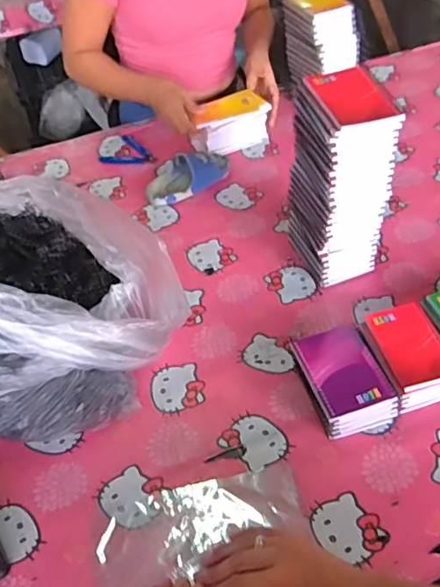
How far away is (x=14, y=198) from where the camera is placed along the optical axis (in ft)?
2.78

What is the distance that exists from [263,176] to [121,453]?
0.65 metres

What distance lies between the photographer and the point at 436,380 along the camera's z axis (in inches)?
27.38

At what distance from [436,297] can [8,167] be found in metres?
0.93

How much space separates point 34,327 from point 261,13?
99.7 cm

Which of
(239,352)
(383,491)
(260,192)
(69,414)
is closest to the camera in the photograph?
(383,491)

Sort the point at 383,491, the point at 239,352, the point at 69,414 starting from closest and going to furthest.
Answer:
the point at 383,491, the point at 69,414, the point at 239,352

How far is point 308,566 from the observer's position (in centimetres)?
42.6

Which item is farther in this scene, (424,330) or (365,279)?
(365,279)

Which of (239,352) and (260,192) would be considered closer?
(239,352)

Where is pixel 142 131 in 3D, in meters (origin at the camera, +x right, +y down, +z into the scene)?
(-0.173, -0.358, 1.317)

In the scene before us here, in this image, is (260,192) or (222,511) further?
(260,192)

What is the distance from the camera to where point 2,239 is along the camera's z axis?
77.7 centimetres

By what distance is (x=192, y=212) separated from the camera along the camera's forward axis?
1071 mm

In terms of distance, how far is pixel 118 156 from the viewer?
1.25 m

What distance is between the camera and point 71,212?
0.82m

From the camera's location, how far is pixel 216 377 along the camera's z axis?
798 millimetres

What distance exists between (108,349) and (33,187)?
0.929ft

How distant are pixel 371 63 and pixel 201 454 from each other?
3.552 feet

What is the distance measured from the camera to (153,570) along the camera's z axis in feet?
2.01

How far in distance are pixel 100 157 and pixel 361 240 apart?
25.73 inches

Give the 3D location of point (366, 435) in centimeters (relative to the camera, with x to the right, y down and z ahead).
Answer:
(19.2, 18.7, 70.2)

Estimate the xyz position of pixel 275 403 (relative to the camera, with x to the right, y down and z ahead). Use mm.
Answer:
(77, 153, 751)
